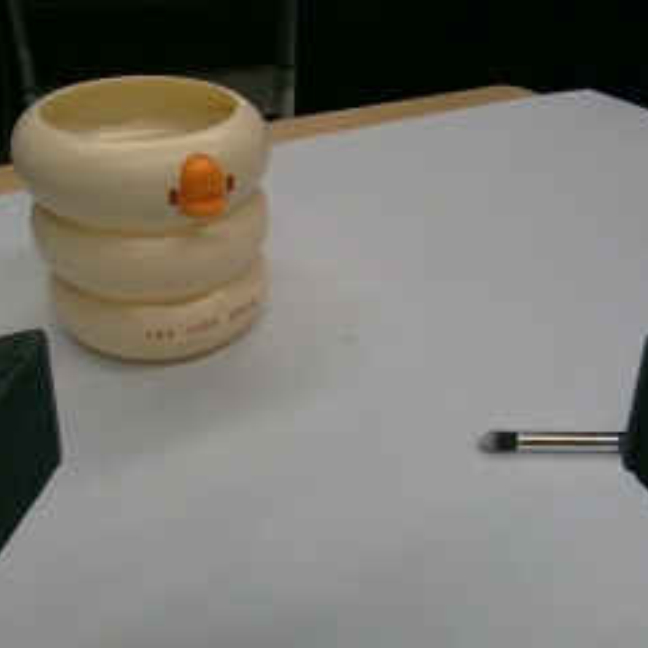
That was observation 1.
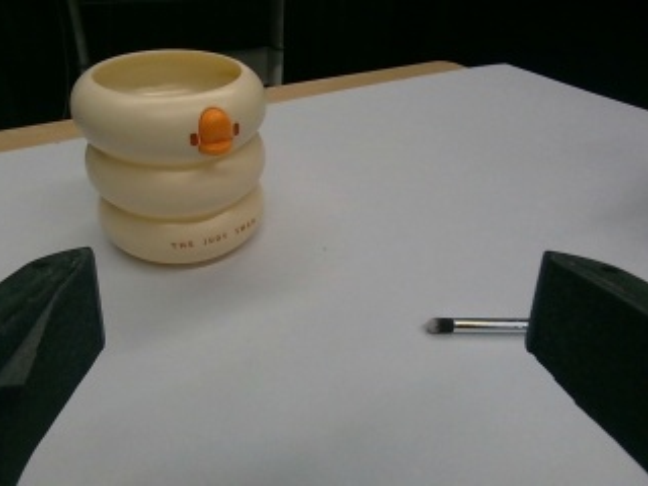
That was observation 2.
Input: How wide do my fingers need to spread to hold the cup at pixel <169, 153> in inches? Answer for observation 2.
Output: ~3.8 in.
